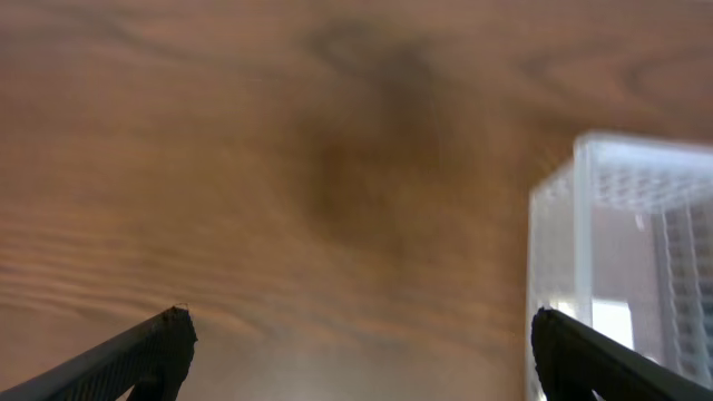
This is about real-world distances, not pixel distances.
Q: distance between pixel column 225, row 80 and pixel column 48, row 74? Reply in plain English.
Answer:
15.8 cm or so.
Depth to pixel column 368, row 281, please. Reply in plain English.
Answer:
It's 27.9 cm away.
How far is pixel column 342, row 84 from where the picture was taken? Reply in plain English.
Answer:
32.0 cm or so.
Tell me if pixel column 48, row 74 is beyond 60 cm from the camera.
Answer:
No
